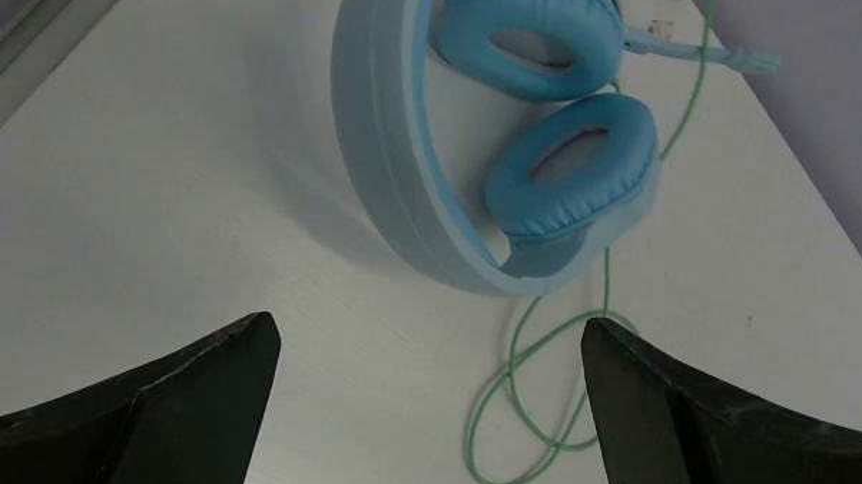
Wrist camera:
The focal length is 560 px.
[request] would 100 mm of forward travel leave the gripper short of the padded ear cup located at <570, 10>
Answer yes or no.
[reply] yes
[request] What's the horizontal offset of the padded ear cup located at <570, 10> from the tool tip in this view? Tell me briefly.
[reply] Should be 64 mm to the right.
